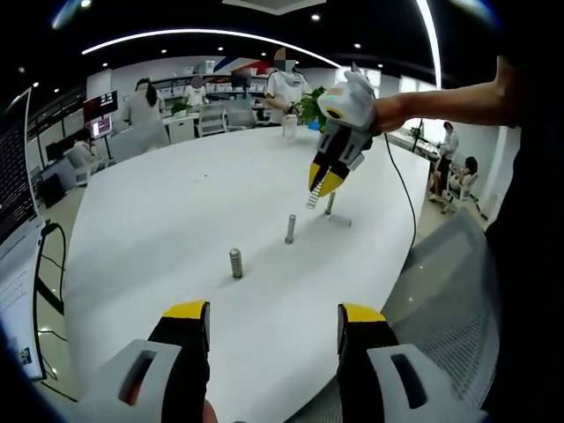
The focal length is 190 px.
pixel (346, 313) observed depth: 9.0 cm
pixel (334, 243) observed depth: 35.5 cm
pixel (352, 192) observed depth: 54.0 cm
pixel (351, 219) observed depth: 42.3 cm
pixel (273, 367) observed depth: 17.3 cm
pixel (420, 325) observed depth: 20.4 cm
